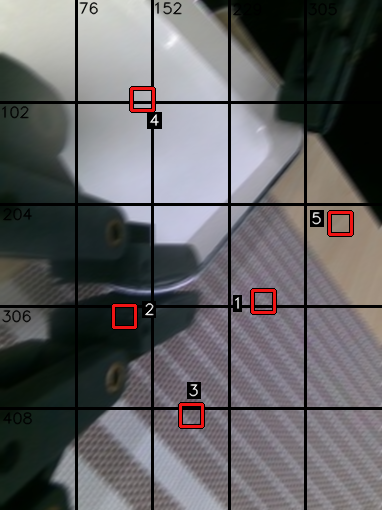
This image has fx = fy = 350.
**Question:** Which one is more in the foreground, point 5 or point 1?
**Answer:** Point 1

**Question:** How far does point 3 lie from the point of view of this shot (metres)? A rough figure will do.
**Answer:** Approx. 0.15 metres

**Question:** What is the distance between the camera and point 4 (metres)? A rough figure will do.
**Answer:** Approx. 0.17 metres

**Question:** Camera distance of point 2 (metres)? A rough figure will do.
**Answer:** Approx. 0.08 metres

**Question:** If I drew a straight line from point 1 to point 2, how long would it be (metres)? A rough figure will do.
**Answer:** Approx. 0.13 metres

